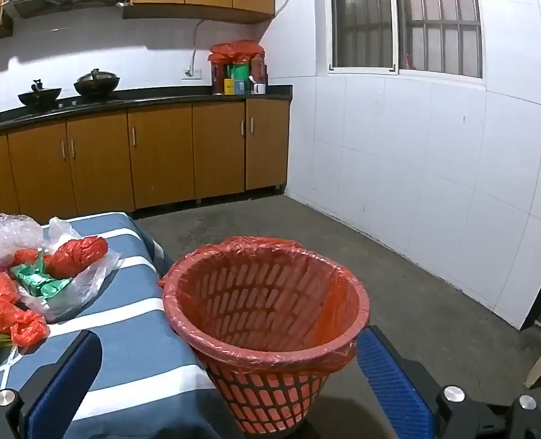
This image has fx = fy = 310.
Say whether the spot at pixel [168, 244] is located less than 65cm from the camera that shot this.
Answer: No.
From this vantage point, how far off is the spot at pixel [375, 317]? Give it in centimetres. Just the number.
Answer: 113.7
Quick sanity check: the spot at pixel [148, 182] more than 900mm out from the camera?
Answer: Yes.
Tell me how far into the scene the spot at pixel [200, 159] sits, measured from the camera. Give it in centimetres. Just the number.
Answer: 200.6
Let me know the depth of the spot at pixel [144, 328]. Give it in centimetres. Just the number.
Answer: 32.1
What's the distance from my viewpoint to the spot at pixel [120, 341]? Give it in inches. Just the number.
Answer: 11.6
